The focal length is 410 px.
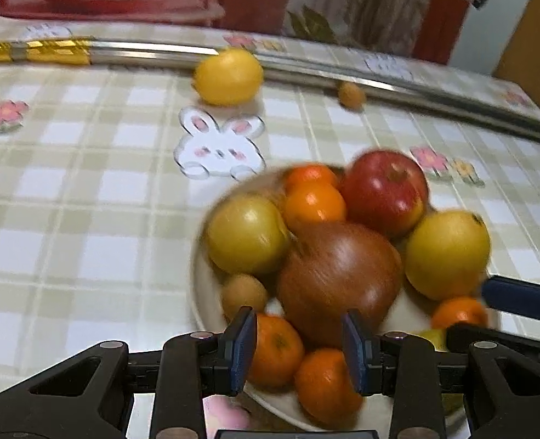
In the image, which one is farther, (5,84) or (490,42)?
(490,42)

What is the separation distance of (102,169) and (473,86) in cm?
53.6

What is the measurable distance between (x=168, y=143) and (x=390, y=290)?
0.202m

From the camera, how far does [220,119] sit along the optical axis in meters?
0.336

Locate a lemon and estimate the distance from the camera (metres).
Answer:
(229, 77), 0.330 metres

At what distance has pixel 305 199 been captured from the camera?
0.217 meters

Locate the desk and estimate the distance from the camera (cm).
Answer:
(32, 189), 24.3 cm

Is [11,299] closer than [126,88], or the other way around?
[11,299]

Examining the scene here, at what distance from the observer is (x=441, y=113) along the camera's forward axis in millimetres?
437

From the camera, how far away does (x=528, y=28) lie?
575 millimetres

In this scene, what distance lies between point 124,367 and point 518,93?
28.57 inches

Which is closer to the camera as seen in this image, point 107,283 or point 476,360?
point 476,360

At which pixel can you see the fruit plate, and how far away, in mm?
(203, 288), 200 mm

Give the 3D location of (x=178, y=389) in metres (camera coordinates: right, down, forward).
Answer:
(-0.019, 0.035, 0.078)

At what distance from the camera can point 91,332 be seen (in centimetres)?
18.8

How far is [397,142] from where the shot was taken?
370mm

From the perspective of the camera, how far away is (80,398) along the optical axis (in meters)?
0.069

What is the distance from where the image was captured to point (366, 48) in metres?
0.754

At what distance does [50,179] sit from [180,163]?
0.313ft

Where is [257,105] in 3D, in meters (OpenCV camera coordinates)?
(-0.012, -0.105, 0.366)
